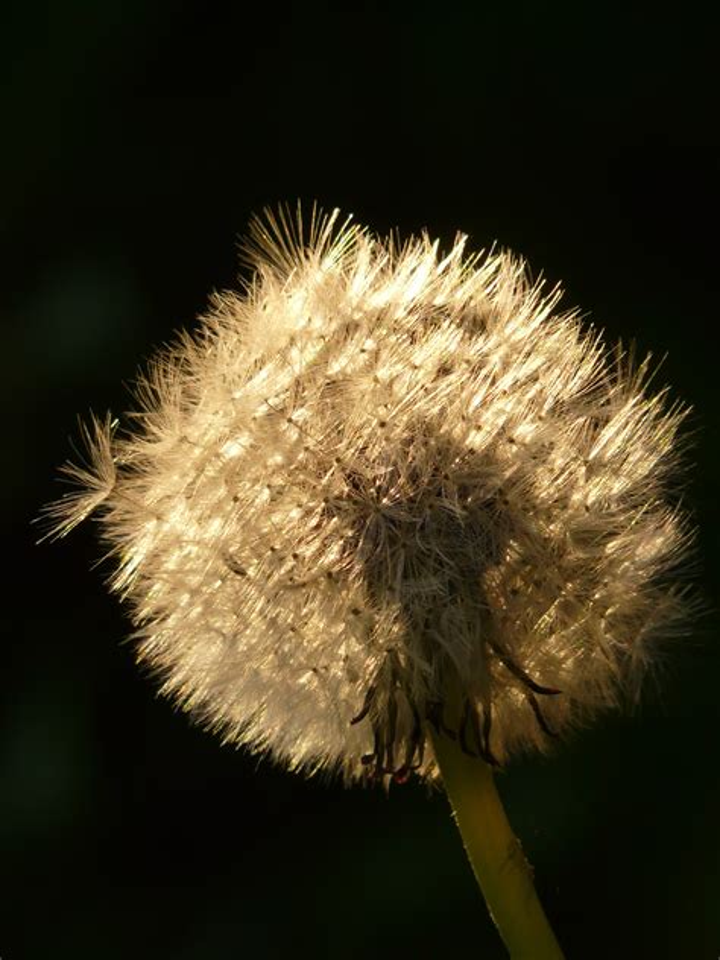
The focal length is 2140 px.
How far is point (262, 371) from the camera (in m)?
0.18
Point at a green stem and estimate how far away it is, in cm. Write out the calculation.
Pixel: (495, 854)
Opposite edges: (444, 735), (538, 957)
Apparent span = √((538 - 444)² + (957 - 735)²) = 241 px
Actual span ≈ 1.8 cm
Depth = focal length · actual span / apparent span = 2140 · 1.8 / 241 = 16.0 cm
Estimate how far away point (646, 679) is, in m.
0.18
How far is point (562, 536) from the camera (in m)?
0.18
